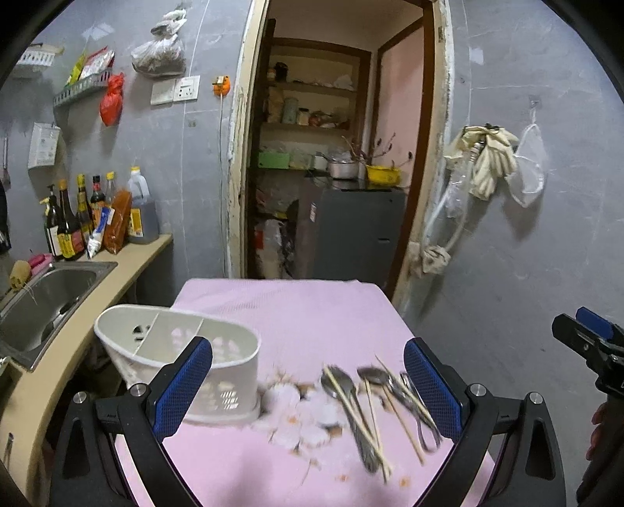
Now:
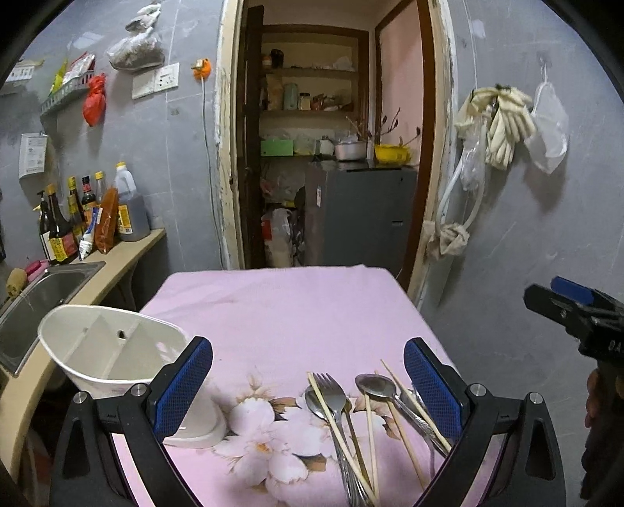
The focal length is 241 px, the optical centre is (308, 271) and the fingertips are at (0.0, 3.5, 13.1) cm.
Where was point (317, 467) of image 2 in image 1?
[336, 434]
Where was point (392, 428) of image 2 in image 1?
[388, 405]
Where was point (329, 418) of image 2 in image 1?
[343, 398]
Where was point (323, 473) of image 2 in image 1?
[341, 438]
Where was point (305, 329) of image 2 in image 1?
[314, 331]
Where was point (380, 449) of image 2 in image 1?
[379, 419]
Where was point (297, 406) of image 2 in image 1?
[315, 389]
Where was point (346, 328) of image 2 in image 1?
[347, 331]
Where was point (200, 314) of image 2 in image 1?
[225, 317]
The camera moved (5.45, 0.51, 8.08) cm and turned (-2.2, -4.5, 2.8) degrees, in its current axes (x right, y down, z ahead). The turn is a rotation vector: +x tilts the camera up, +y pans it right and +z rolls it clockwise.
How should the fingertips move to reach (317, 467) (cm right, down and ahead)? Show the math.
Match in image 1: (336, 434)
Lens distortion: too large to triangulate
Depth by eye: about 16.7 cm
Right of the camera: about 0.8 cm
Down from the camera: about 18.0 cm
From the fingertips = (right, down, depth) - fingertips = (0.8, 18.0, 16.7) - (0.0, 3.5, 13.1) = (0.8, 14.5, 3.6) cm
Between the fingers? no
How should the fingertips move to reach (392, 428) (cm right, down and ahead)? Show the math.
Match in image 1: (388, 405)
Lens distortion: too large to triangulate
Depth by eye: about 20.3 cm
Right of the camera: about 8.9 cm
Down from the camera: about 16.5 cm
From the fingertips = (right, down, depth) - fingertips = (8.9, 16.5, 20.3) - (0.0, 3.5, 13.1) = (8.9, 13.0, 7.2) cm
Between the fingers? no
